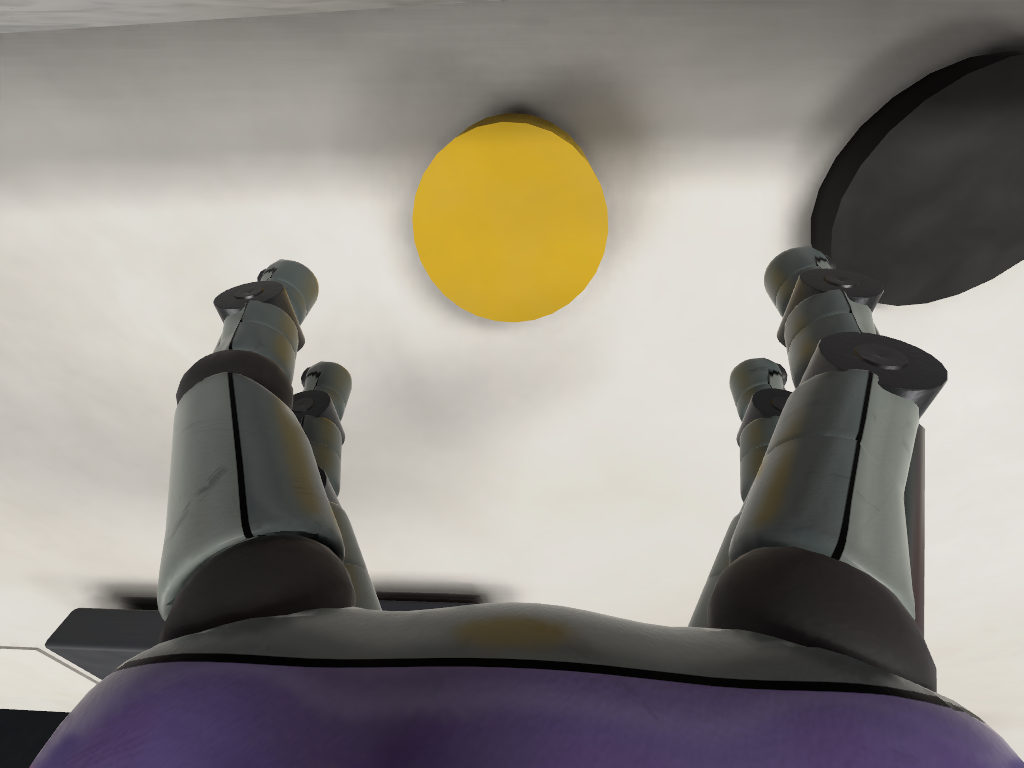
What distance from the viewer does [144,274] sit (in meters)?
0.287

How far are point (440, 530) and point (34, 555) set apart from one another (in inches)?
21.52

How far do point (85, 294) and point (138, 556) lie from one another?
1.299ft

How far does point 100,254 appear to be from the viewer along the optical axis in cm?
28.0

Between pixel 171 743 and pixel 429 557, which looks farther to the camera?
pixel 429 557

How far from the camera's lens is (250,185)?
24.8 cm

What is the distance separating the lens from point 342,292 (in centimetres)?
28.7

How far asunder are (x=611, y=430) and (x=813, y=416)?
11.67 inches

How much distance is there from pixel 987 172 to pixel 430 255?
10.76 inches

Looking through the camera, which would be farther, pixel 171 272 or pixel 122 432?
pixel 122 432

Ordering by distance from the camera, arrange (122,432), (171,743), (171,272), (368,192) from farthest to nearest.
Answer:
(122,432) > (171,272) > (368,192) > (171,743)

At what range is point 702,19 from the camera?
0.634 feet

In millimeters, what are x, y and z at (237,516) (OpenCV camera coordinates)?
(-32, 15, 48)

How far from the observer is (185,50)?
210 mm

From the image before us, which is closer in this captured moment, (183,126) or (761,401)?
(761,401)

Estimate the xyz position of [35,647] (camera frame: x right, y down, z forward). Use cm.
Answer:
(-84.7, 46.8, 73.9)

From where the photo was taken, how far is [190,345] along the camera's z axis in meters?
0.321

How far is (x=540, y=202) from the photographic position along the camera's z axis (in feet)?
0.657

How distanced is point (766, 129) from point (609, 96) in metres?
0.085

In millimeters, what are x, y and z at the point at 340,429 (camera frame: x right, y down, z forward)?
(-55, 15, 134)

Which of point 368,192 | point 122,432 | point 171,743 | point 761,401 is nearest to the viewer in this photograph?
point 171,743

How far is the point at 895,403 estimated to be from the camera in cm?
6.3

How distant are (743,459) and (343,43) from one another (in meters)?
0.256
